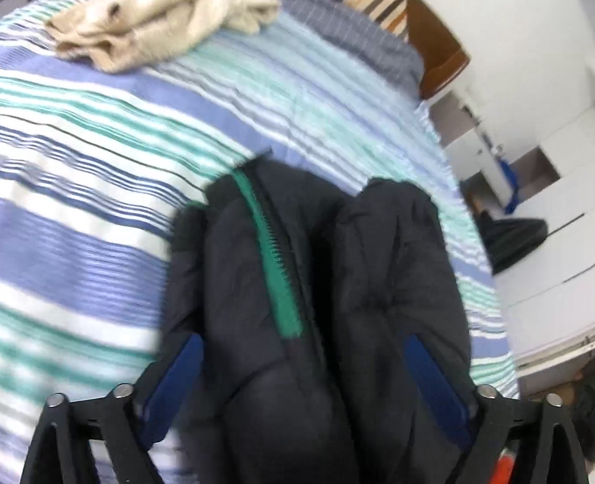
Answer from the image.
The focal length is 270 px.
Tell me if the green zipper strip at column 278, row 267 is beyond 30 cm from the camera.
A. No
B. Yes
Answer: A
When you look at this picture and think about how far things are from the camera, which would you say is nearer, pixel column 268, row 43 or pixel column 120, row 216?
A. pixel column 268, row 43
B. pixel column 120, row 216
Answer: B
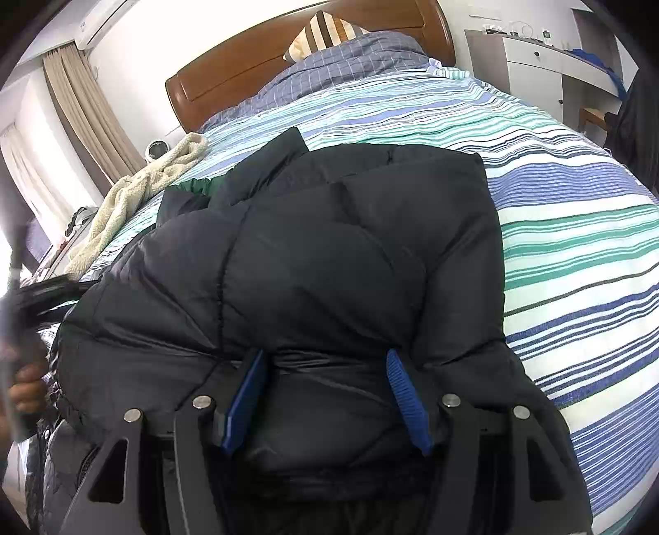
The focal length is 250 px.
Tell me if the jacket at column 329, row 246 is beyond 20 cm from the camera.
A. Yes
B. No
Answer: B
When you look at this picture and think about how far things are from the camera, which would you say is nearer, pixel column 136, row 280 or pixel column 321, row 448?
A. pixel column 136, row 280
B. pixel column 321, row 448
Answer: B
